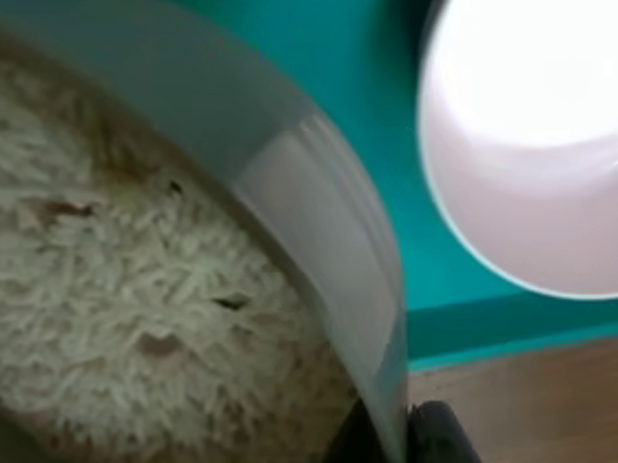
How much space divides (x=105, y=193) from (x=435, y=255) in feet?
0.473

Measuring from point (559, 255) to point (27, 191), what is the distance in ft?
0.478

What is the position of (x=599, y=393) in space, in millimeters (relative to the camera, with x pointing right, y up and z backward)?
(117, -65, -281)

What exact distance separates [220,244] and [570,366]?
0.669ft

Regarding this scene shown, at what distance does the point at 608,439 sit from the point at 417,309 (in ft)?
0.382

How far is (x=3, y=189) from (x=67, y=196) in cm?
1.1

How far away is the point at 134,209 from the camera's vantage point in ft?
0.373

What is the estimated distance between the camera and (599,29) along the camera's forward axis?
8.07 inches

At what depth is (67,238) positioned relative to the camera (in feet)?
0.390

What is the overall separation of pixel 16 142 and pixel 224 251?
36 millimetres

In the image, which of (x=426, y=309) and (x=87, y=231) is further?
(x=426, y=309)

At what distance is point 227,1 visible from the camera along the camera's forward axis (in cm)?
19.5

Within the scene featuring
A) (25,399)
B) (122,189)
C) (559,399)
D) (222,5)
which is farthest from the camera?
(559,399)

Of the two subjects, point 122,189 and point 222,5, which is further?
point 222,5

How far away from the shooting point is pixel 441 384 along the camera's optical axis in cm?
27.0

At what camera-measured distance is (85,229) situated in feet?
0.386

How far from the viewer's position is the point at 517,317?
24.2 centimetres

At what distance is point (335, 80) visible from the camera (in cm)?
20.7

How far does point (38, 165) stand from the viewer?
0.115 metres

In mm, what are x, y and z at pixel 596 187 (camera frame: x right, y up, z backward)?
(93, 14, -222)

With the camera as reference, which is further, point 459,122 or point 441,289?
point 441,289

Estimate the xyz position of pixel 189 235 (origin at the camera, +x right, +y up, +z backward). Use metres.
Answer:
(-0.018, 0.000, -0.113)

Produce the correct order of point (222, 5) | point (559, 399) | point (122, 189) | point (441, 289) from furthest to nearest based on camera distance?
1. point (559, 399)
2. point (441, 289)
3. point (222, 5)
4. point (122, 189)
